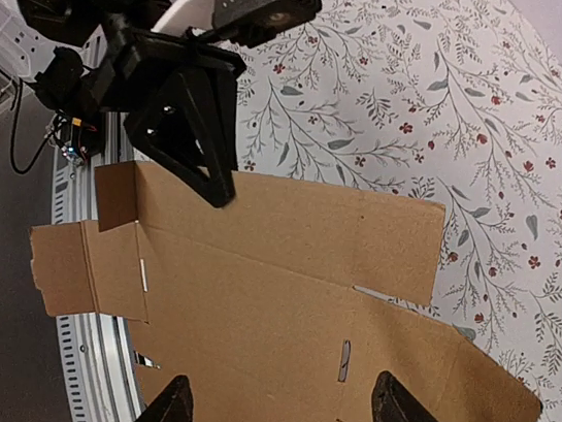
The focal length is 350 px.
The additional distance from the camera to the spot at pixel (x=253, y=99), beyond the spot at pixel (x=449, y=231), is 11 cm.
In camera coordinates, the spot at pixel (x=215, y=50) has a depth of 21 cm.
The distance from the camera to the spot at pixel (x=27, y=403) is 40 cm.
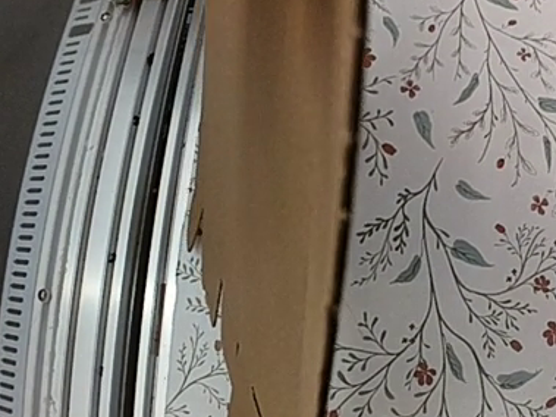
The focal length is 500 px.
The additional distance from the camera to the spot at pixel (x=19, y=176), beyond the spot at pixel (x=150, y=386), is 8 cm.
In camera coordinates, the spot at pixel (x=496, y=40) has a depth of 37 cm.
The distance from the camera to the spot at pixel (x=436, y=220) is 34 cm.
